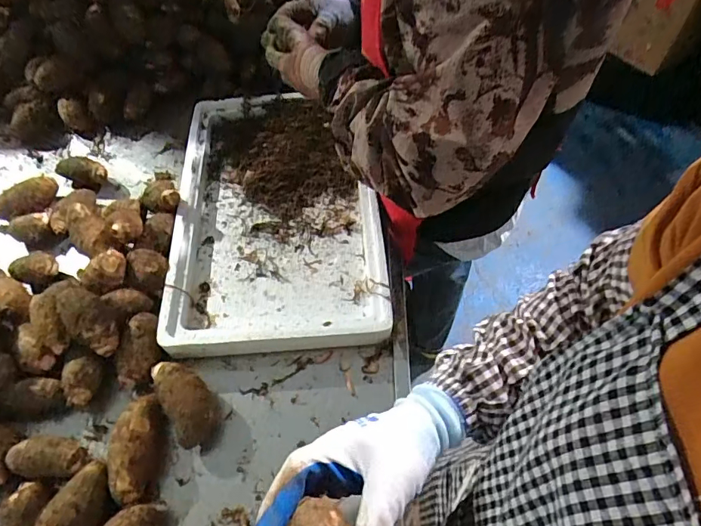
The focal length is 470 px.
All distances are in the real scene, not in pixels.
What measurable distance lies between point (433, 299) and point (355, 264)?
60.8cm

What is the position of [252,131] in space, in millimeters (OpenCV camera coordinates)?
(-170, -229, 825)

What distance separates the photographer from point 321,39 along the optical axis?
0.692 m

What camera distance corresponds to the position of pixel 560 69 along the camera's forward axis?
0.422 m

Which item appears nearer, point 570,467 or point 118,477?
point 570,467

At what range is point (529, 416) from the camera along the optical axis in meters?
0.330

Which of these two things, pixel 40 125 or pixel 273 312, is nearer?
pixel 273 312

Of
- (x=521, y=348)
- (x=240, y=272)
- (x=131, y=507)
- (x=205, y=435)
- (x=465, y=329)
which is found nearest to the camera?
(x=521, y=348)

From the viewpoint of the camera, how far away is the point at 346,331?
594 mm

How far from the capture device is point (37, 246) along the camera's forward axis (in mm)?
734

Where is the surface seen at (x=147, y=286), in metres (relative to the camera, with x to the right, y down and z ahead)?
(-0.279, 0.032, 0.653)

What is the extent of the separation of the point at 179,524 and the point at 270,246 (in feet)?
1.210

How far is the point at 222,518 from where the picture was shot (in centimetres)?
52.4

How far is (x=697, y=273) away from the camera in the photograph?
23.1cm

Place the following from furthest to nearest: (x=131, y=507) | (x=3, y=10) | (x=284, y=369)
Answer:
(x=3, y=10)
(x=284, y=369)
(x=131, y=507)

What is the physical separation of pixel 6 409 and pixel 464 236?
2.170 feet

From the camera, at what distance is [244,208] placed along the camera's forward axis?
0.757 meters

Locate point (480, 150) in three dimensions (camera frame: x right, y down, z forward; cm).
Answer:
(12.1, -10.5, 44.2)

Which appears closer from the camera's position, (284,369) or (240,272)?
(284,369)

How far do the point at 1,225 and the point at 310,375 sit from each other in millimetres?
563

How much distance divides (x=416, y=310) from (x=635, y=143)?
1.336m

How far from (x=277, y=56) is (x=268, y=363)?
420 millimetres

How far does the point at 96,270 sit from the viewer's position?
0.638 m
